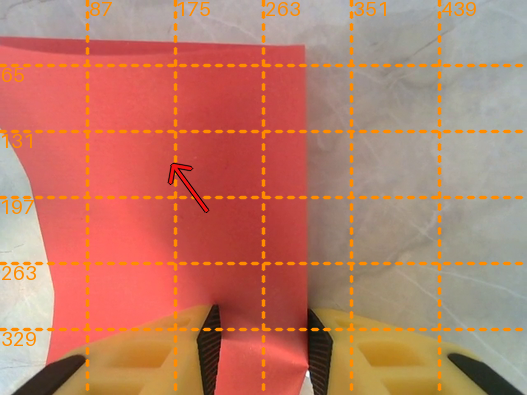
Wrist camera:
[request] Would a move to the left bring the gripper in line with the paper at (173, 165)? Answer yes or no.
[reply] Yes.
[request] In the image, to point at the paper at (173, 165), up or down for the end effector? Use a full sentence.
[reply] In the camera picture, the jaws need to travel toward the paper at (173, 165) by going up.
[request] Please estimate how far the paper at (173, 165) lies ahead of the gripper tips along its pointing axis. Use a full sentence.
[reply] Depth-wise, along the approach, the paper at (173, 165) lies in front of the fingers by 0.011 m.
